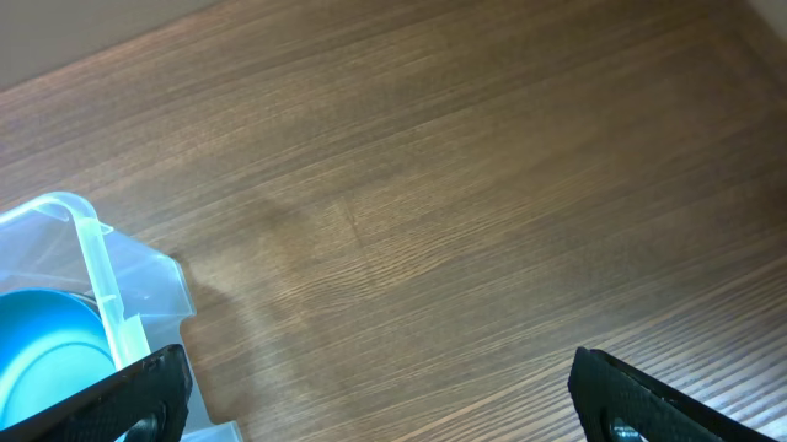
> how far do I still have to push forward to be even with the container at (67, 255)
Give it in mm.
About 198 mm along the axis.
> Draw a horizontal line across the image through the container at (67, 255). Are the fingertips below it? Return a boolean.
True.
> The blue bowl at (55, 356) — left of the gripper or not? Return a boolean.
True
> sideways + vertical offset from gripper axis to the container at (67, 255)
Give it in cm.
Move 25.7 cm left and 8.5 cm down.
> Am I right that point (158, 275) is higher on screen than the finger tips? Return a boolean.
True.
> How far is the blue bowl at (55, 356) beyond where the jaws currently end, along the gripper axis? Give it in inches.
7.3 in from the fingertips.
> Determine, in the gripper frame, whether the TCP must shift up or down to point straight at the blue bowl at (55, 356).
Shift down.
